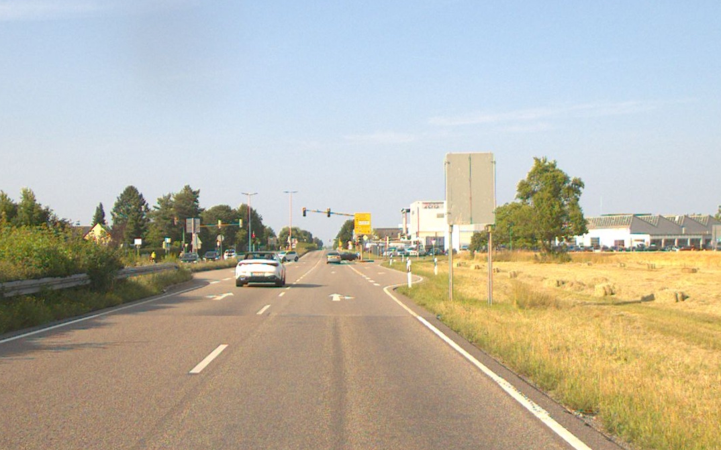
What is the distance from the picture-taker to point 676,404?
1045cm

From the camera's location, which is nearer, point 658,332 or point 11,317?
point 11,317

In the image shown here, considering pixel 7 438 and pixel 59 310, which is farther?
pixel 59 310

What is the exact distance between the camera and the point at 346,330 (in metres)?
20.1

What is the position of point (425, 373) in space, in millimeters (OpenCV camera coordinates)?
(801, 1763, 13438)

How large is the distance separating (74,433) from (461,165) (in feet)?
78.5

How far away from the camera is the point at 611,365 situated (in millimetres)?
14034

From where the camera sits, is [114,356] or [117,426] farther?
[114,356]

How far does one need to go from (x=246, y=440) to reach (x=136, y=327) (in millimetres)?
12523

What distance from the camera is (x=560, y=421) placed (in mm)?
9723

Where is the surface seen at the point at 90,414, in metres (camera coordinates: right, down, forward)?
(-2.49, 1.67, 9.95)

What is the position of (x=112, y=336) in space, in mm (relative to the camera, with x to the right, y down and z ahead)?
(-4208, 1816, 18347)

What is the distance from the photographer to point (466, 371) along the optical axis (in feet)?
45.0

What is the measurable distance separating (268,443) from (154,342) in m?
9.31

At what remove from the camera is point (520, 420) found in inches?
381

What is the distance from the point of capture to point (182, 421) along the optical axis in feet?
31.4

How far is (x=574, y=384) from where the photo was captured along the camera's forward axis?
39.3 ft

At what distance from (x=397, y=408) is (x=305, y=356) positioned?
4938 millimetres

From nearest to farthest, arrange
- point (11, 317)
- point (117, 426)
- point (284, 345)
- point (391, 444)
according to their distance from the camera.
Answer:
point (391, 444), point (117, 426), point (284, 345), point (11, 317)

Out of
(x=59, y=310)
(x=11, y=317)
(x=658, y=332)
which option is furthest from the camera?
(x=59, y=310)

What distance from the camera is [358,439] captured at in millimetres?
8717

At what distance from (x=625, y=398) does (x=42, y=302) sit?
16.2 m

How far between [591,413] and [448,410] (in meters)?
1.53
